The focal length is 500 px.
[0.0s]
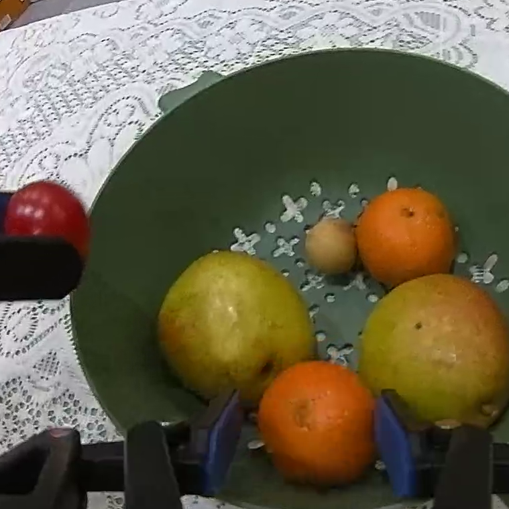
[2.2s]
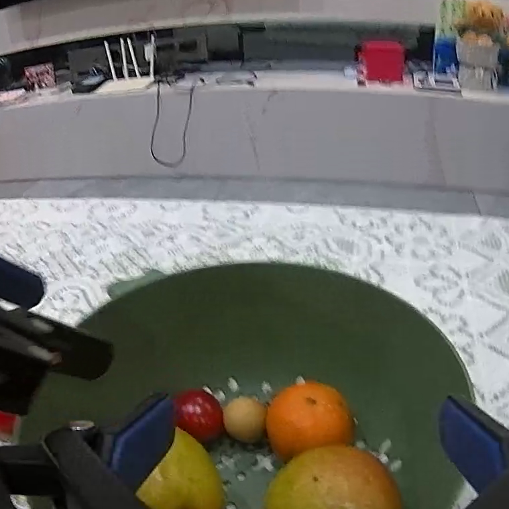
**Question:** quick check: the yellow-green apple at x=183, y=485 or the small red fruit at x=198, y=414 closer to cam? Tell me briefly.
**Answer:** The yellow-green apple is closest.

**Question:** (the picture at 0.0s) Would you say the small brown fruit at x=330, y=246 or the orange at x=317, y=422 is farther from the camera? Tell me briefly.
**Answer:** Probably the small brown fruit.

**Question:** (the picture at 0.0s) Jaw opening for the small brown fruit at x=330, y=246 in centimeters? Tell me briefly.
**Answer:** Just about 2.5 centimetres.

